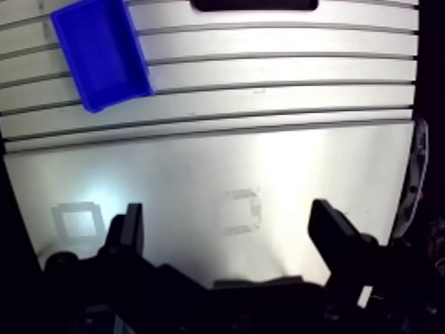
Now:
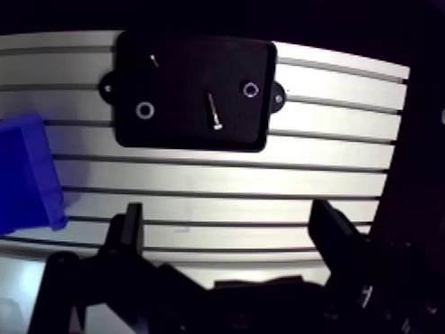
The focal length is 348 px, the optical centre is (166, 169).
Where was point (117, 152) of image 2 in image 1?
[193, 21]
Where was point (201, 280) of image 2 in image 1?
[281, 144]
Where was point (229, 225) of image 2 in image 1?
[298, 84]
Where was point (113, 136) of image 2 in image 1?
[189, 4]
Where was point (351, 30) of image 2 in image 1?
out of view
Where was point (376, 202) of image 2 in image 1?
[414, 62]
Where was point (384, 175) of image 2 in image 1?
[416, 36]
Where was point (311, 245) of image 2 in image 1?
[369, 103]
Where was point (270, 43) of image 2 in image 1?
out of view
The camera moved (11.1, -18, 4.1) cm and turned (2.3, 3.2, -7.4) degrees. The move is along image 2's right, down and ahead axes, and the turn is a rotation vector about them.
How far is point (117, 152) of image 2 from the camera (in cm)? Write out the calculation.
Match in image 1: (193, 21)
Lens distortion: too large to triangulate
Estimated depth ≈ 47.3 cm
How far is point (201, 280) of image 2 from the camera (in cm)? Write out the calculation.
Match in image 1: (281, 144)
Lens distortion: too large to triangulate
Estimated depth ≈ 55.2 cm
